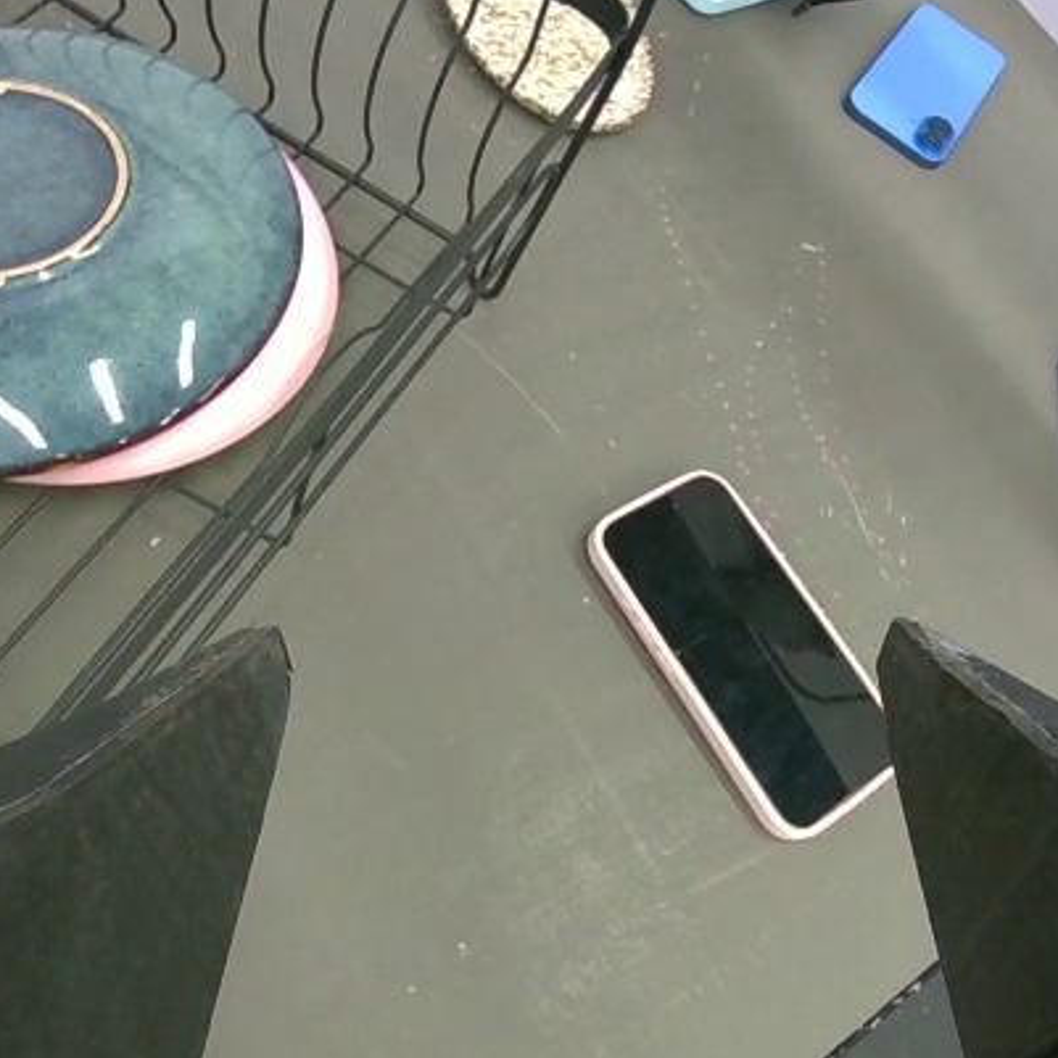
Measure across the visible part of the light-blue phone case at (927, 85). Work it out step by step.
Physical span ≈ 6.9 cm
Edges: (882, 54), (971, 115)
Span in pixels = √((971 - 882)² + (115 - 54)²) = 108 px
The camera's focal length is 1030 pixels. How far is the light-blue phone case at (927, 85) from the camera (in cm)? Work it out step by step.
Depth = focal length × physical span / span in pixels = 1030 × 6.9 / 108 = 65.8 cm
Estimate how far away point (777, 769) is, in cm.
40.6
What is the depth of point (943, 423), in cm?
53.0
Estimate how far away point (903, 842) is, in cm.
41.9
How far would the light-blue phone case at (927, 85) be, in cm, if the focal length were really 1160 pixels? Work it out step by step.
Depth = focal length × physical span / span in pixels = 1160 × 6.9 / 108 = 74.1 cm
